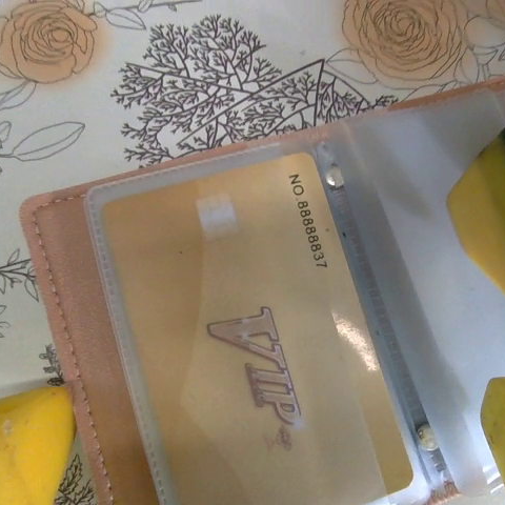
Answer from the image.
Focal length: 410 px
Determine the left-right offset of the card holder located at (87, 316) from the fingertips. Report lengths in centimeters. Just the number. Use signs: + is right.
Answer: -4.6
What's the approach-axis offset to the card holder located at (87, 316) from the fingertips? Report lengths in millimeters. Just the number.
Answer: 14
